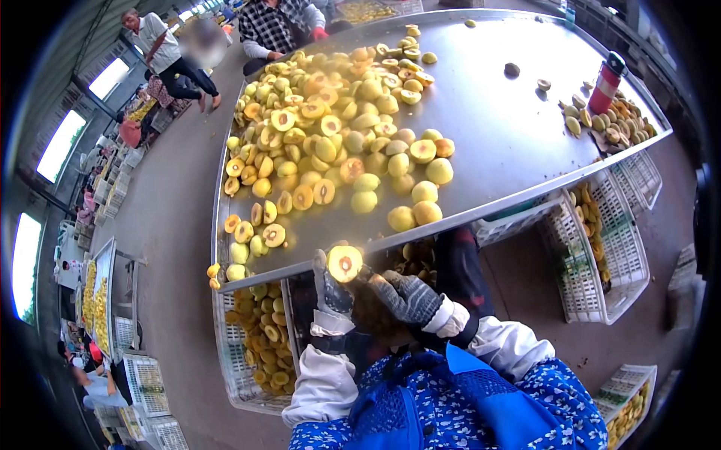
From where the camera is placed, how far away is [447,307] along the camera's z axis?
0.986ft

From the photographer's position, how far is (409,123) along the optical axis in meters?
0.62

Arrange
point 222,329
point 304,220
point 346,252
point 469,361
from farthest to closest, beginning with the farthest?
1. point 222,329
2. point 304,220
3. point 346,252
4. point 469,361

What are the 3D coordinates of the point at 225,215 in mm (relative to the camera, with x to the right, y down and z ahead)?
(-425, -20, 642)

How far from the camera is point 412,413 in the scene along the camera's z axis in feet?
0.63

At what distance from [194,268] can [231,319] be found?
0.70 m

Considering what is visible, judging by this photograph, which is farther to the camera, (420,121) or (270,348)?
(270,348)

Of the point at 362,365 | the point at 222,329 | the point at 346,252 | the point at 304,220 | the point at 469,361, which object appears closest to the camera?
the point at 469,361

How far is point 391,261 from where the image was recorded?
66.4cm

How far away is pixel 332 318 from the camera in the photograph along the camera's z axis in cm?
33.1

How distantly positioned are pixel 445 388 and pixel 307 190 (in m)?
0.51

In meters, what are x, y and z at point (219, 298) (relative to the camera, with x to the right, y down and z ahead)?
(-0.541, 0.299, 0.738)

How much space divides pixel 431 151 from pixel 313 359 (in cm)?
48.8

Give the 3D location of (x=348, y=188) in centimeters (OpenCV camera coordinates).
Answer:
(-2.9, -8.3, 58.4)

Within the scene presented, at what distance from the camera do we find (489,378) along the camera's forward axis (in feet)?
0.66

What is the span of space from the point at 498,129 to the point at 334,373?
0.69m

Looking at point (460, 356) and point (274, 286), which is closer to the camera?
point (460, 356)

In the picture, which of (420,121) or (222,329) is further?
(222,329)

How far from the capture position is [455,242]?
43.0 cm

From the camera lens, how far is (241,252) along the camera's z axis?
0.57 metres

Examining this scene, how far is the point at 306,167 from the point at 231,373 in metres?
0.79

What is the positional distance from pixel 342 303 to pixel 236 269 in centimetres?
36.2

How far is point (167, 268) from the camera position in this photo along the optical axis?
1153mm
